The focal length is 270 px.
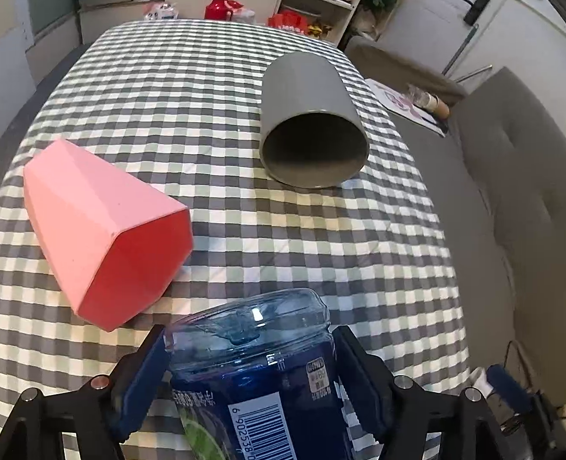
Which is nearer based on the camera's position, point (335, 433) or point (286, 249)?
point (335, 433)

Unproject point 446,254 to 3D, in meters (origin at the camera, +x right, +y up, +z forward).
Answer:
(0.155, -0.018, 0.216)

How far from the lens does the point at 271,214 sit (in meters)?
0.174

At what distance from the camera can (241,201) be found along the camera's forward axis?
0.172 meters

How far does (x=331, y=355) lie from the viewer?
0.302 ft

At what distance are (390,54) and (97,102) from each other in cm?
95.8

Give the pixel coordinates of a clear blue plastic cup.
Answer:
(261, 396)

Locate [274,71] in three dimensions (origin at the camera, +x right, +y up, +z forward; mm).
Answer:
(-3, 122, 177)

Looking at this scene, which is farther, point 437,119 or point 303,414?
point 437,119

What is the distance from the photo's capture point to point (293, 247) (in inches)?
6.63

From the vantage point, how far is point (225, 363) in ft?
0.261

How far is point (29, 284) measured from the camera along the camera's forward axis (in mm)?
100

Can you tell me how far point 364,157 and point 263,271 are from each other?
100 mm

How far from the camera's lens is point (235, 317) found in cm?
8.8

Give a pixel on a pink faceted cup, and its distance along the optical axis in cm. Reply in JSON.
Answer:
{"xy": [97, 224], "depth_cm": 7.3}

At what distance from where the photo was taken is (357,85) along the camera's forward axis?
1.046 feet

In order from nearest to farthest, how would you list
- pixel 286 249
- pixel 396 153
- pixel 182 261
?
pixel 182 261 → pixel 286 249 → pixel 396 153

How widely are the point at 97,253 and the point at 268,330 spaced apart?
64mm

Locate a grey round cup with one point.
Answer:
(308, 116)

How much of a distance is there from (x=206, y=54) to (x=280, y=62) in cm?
14.0
